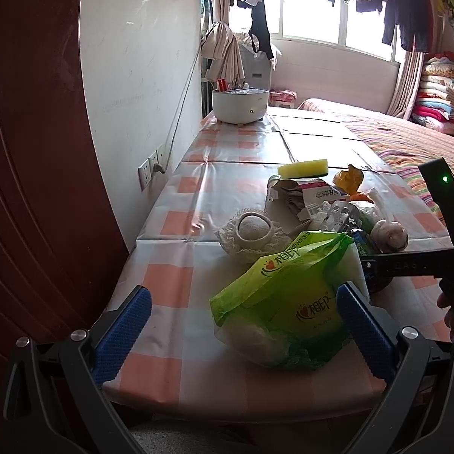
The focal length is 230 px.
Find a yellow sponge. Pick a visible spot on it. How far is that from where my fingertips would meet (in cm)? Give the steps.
Where the fingertips would meet: at (243, 280), depth ≈ 13.1 cm
Yellow sponge: at (318, 167), depth ≈ 35.5 cm
Forward = object depth − fingertip depth = 35.5 − 13.1 = 22.4 cm
Right of the fingertips ≈ 12.1 cm
Down from the fingertips ≈ -12.0 cm
Distance = √(forward² + right² + down²) = √(22.4² + 12.1² + (-12.0)²) = 28.1 cm
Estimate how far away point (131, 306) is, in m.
0.09
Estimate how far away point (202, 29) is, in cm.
124.0
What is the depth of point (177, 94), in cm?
102.2
